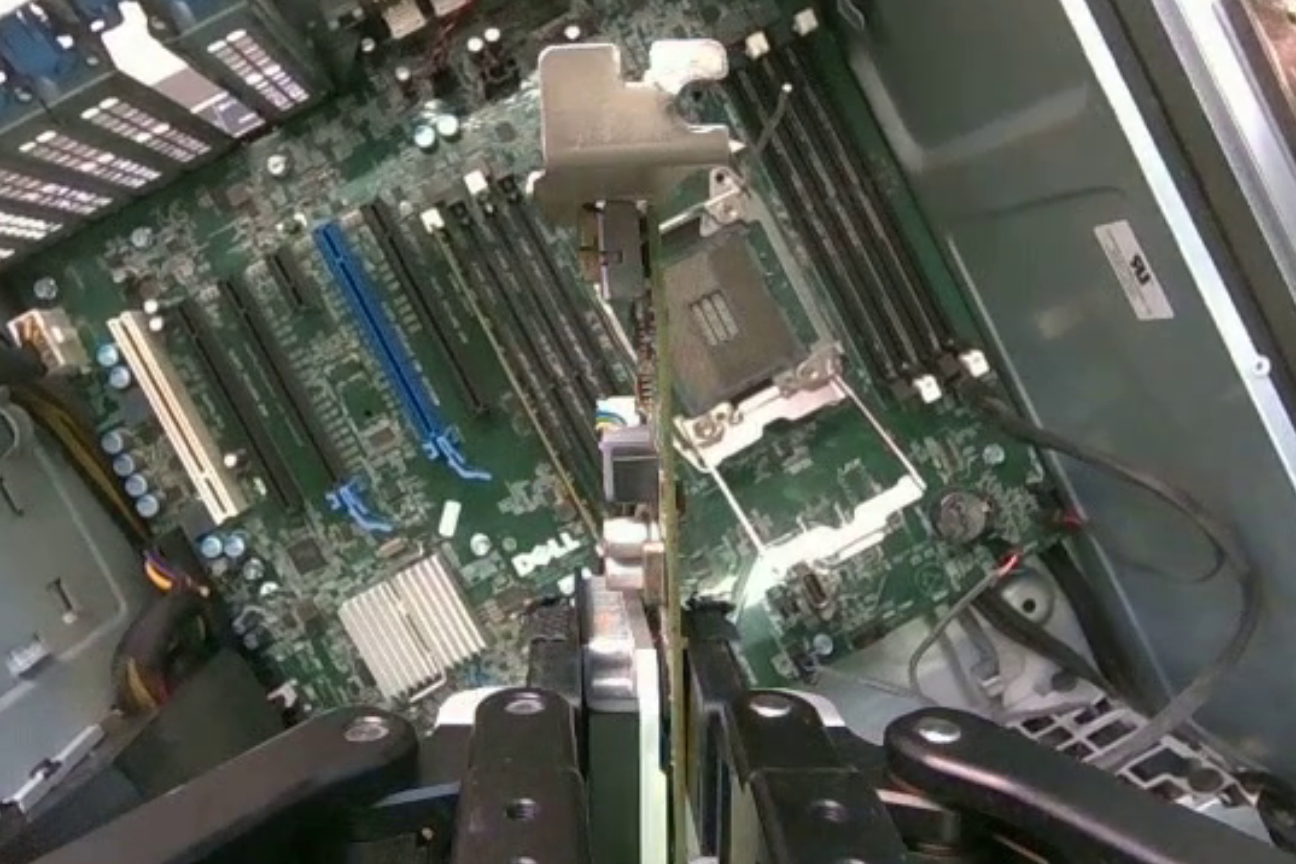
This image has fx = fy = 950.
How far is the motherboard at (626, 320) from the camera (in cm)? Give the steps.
True size ≈ 30.6 cm
Edges: (200, 559), (897, 169)
Apparent size = √((897 − 200)² + (559 − 169)²) = 799 px
Distance from the camera = focal length × true size ÷ apparent size = 950 × 30.6 ÷ 799 = 36.4 cm
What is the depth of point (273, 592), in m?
0.364
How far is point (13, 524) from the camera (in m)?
0.301
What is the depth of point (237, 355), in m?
0.360
